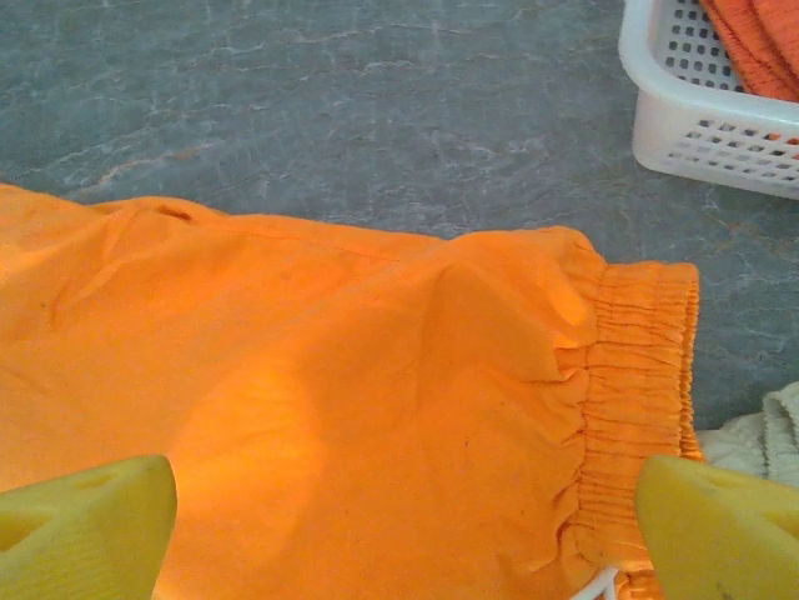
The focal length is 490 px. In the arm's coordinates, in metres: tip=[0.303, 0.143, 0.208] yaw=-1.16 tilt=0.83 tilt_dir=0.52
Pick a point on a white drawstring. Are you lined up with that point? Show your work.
White drawstring: pixel (601, 581)
Going straight down, the gripper lands at: (442, 484)
Error right in the picture ~ 0.067 m
Error up in the picture ~ -0.039 m
Picture right, in the arm's axes = (cos(yaw), sin(yaw)) = (cos(-1.16), sin(-1.16)) = (0.399, -0.917)
Picture up, in the arm's axes = (-sin(yaw), cos(yaw)) = (0.917, 0.399)
Move = error right * picture right + error up * picture up = 0.067 * (0.399, -0.917) + (-0.039) * (0.917, 0.399) = (-0.009, -0.077) m
Goal = tip + move = (0.303, 0.143) + (-0.009, -0.077) = (0.294, 0.066) m
Distance to move = sqrt((-0.009)**2 + (-0.077)**2) = 0.078 m
Lined up (within 0.02 m)? 0.078 >= 0.02, so no
